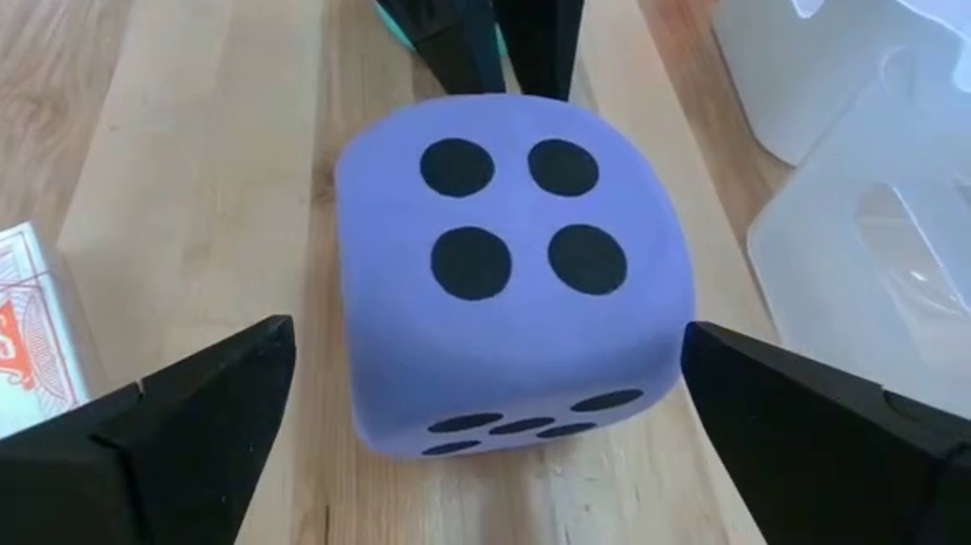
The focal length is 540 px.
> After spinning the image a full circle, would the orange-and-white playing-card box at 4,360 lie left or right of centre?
Left.
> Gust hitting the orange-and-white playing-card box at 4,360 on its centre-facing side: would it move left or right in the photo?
Left.
